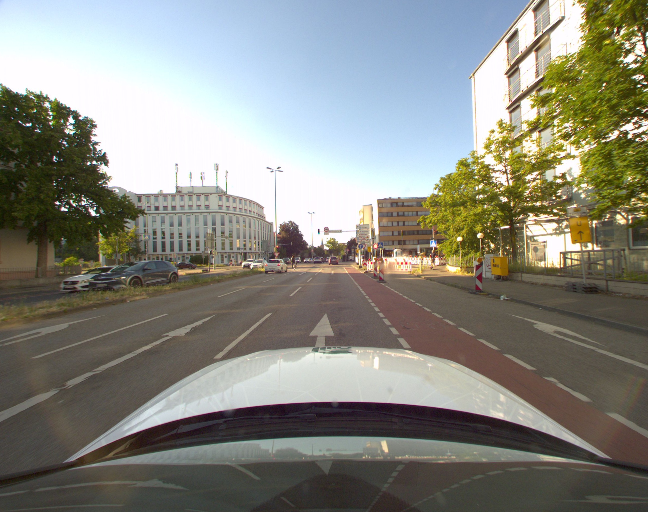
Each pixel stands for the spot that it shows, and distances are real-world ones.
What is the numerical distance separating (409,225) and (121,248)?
71517 millimetres

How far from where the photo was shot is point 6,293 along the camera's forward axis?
14960 mm

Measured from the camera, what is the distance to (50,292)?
15.3m

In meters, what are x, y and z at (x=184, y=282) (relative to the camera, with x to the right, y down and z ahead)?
(-8.27, 1.55, 13.89)

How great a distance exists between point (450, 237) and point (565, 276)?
11951mm

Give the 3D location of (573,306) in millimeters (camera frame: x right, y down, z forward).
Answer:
(6809, 1435, 6751)

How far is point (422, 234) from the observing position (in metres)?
72.4

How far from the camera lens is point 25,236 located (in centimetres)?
2110

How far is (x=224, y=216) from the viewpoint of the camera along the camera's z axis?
2846 inches

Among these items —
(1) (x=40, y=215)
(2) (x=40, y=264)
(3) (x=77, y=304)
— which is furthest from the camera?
(2) (x=40, y=264)

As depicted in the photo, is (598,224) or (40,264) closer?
(598,224)

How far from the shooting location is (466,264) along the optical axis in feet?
62.8

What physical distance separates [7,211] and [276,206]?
23.5 meters

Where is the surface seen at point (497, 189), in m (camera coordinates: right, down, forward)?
(9.60, -3.66, 13.78)

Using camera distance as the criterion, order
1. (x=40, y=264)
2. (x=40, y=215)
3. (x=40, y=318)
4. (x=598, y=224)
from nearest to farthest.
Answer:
1. (x=40, y=318)
2. (x=598, y=224)
3. (x=40, y=215)
4. (x=40, y=264)

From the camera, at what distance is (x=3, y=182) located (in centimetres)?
1702

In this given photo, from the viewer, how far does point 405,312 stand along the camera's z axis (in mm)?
6589

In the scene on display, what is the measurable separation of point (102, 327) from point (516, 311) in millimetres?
10543

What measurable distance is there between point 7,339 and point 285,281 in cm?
1210

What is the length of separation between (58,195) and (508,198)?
2920 cm

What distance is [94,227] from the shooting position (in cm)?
2170

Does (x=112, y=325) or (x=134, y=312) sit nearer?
(x=112, y=325)

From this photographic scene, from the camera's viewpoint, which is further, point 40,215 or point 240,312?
point 40,215
